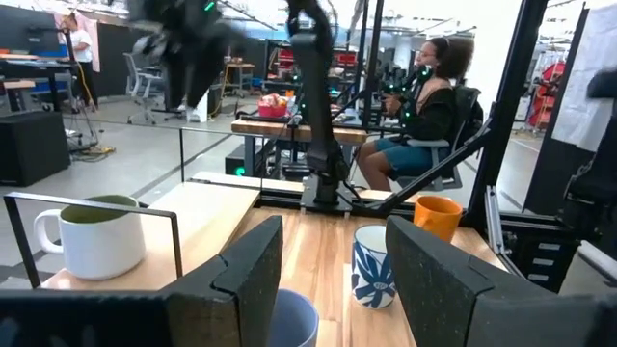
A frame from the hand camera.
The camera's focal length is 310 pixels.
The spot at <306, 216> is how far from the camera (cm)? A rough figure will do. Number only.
75

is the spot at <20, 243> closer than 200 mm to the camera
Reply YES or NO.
NO

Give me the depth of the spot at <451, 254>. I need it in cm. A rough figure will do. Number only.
8

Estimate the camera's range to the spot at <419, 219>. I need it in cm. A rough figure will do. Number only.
62

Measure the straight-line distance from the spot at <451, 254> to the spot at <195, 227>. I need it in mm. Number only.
563

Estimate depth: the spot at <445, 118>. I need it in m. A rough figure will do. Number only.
1.80

